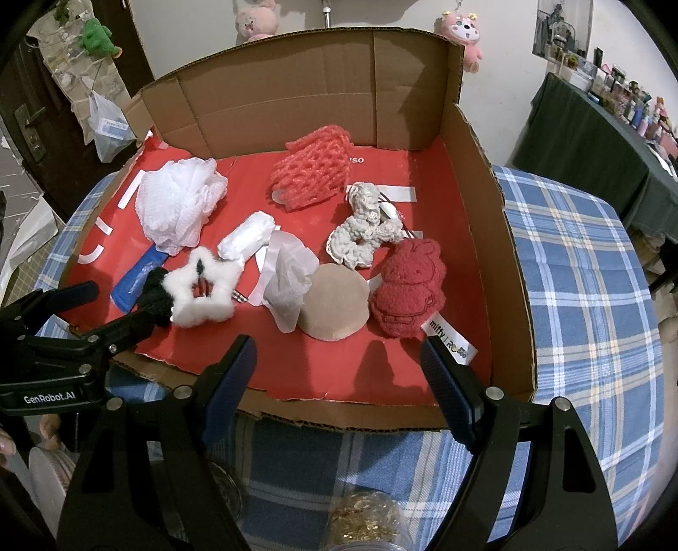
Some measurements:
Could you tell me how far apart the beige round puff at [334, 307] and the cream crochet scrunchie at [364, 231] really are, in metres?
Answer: Straight line: 0.055 metres.
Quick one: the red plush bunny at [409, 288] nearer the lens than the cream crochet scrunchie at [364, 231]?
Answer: yep
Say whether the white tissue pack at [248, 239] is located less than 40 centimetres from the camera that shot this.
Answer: yep
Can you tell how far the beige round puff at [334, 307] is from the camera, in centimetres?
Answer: I'd say 16.6 centimetres.
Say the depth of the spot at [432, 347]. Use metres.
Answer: Depth: 0.100 metres.
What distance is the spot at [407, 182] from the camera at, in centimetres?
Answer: 23.8 centimetres from the camera.
